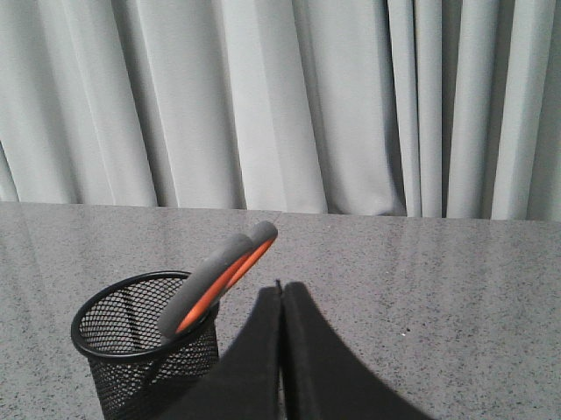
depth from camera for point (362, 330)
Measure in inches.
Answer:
15.2 inches
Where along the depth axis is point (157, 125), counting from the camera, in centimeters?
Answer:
68.2 centimeters
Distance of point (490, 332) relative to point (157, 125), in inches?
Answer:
21.3 inches
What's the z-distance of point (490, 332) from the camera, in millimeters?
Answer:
373 millimeters
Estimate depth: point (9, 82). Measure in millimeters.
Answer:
691 millimeters
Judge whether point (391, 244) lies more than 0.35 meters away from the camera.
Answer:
yes
